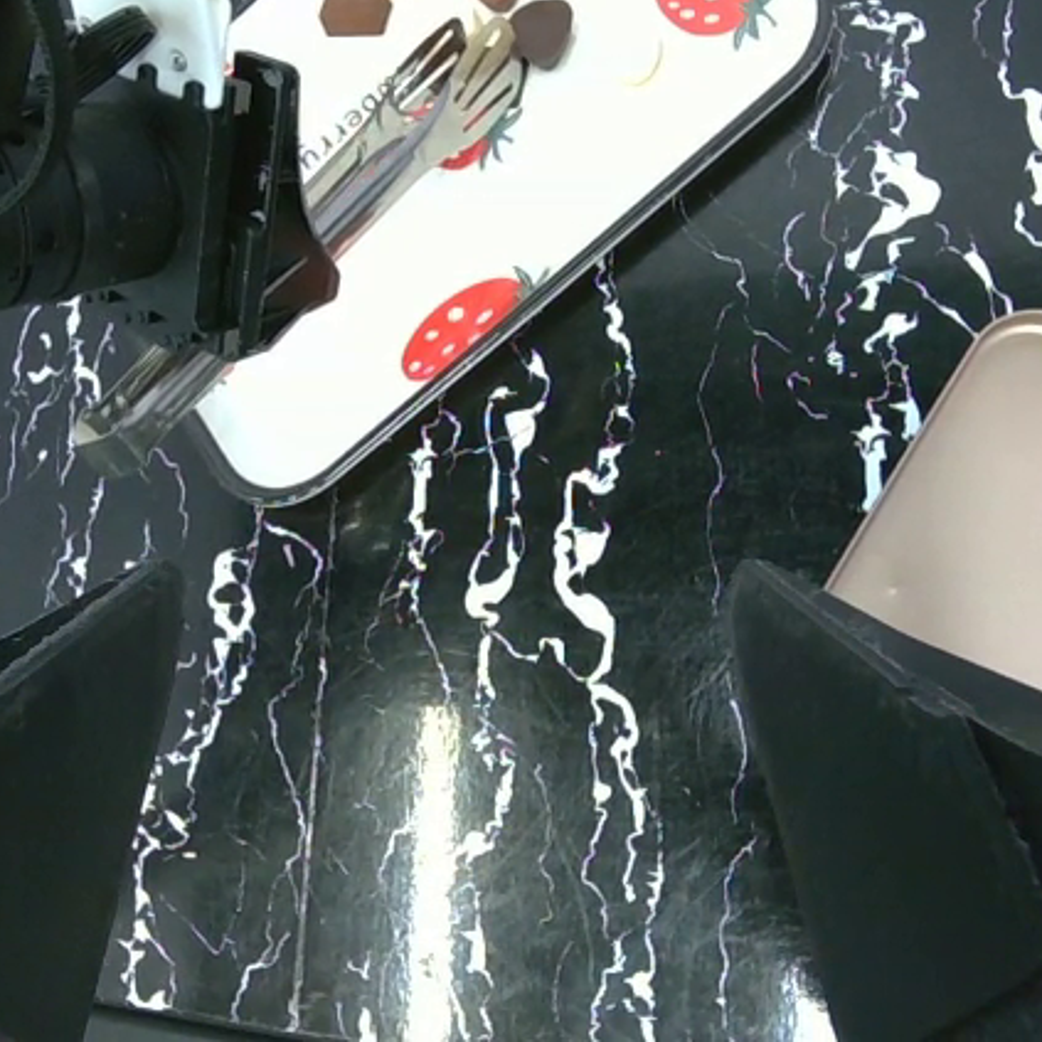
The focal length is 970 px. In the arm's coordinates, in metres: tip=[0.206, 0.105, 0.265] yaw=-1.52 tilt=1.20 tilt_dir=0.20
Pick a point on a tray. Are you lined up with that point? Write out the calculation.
Tray: at (516, 218)
Where the gripper would land if lowered straight down: (691, 693)
Offset right in the image ≈ -0.064 m
Offset up in the image ≈ 0.219 m
Image right, in the arm's axes = (cos(yaw), sin(yaw)) = (cos(-1.52), sin(-1.52)) = (0.051, -0.999)
Image up, in the arm's axes = (-sin(yaw), cos(yaw)) = (0.999, 0.051)
Move = offset right · image right + offset up · image up = -0.064 · (0.051, -0.999) + 0.219 · (0.999, 0.051) = (0.216, 0.075) m
Target = tip + move = (0.206, 0.105) + (0.216, 0.075) = (0.422, 0.180) m
Distance to move = √(0.216² + 0.075²) = 0.229 m
Lined up (within 0.02 m)? 0.229 ≥ 0.02, so no
